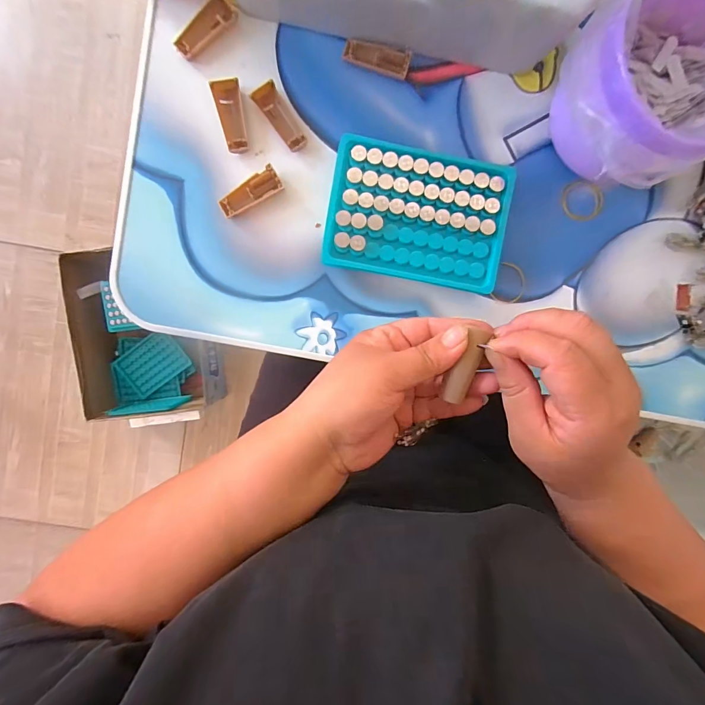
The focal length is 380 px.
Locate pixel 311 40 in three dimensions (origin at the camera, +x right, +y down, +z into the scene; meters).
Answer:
(-0.031, -0.237, 0.285)

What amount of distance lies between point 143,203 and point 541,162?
310 mm

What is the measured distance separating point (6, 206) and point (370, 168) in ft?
3.020

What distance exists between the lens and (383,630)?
0.163 metres

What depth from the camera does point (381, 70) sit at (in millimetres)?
286

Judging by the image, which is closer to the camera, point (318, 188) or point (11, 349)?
point (318, 188)

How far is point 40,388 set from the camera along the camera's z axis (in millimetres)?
809

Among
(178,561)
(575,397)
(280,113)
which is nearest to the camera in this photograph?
(575,397)

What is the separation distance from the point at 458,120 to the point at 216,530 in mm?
336

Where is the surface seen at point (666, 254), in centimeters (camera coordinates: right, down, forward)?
(25.3, -7.9, 30.3)

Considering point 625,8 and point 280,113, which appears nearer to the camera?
point 625,8

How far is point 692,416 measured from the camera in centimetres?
31.3

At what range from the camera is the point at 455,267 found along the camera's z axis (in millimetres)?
284

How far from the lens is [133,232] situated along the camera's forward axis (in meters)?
0.288

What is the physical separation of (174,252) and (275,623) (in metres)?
0.256

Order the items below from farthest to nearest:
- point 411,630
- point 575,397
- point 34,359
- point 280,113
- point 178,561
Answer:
point 34,359, point 280,113, point 178,561, point 575,397, point 411,630

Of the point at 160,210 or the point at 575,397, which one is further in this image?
the point at 160,210

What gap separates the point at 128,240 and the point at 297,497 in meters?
0.231

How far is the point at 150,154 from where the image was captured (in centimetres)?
28.6

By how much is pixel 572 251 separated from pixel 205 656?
1.141ft

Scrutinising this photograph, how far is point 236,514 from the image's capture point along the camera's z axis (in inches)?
8.56

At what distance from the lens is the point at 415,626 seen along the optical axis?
165 mm

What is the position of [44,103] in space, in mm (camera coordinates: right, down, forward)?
(-644, -520, 784)
